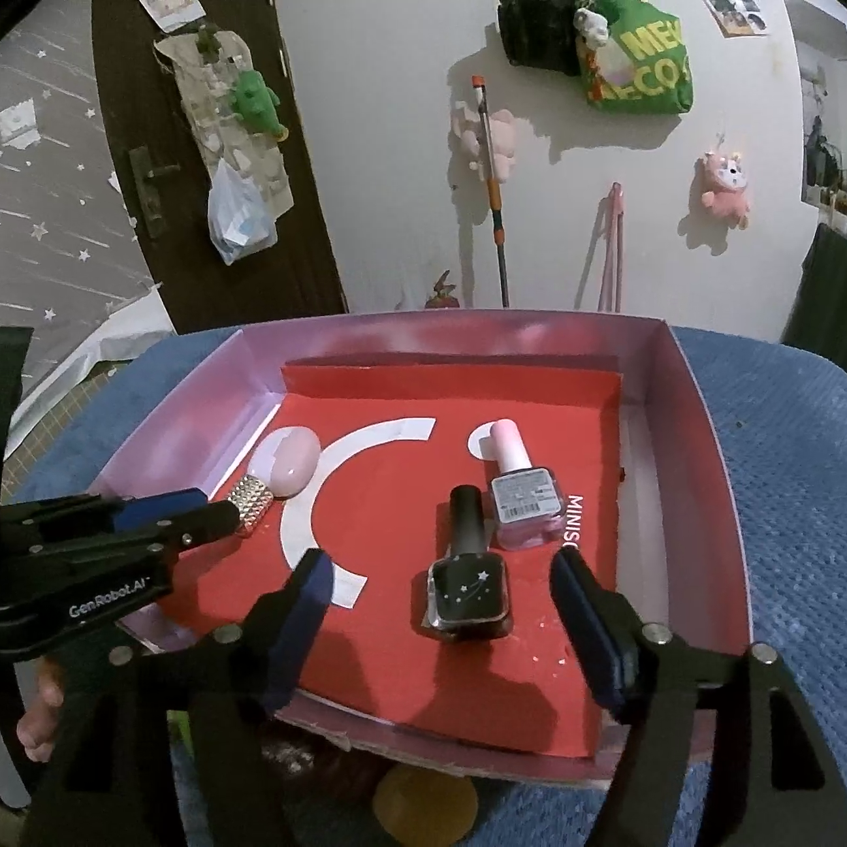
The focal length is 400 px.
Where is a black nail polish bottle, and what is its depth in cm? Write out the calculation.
Location: (469, 573)
Endpoints: (434, 562), (505, 562)
Size in the image = 505 - 434 = 71 px
Real size ≈ 3.1 cm
Depth = focal length · real size / size in the image = 400 · 3.1 / 71 = 17.5 cm
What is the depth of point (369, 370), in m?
0.28
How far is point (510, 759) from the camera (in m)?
0.11
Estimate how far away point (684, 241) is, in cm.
101.2
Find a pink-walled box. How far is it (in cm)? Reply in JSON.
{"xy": [694, 422], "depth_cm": 15.5}
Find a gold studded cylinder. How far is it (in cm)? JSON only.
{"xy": [251, 495], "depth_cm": 22.1}
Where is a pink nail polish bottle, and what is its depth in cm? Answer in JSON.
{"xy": [521, 495], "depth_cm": 18.9}
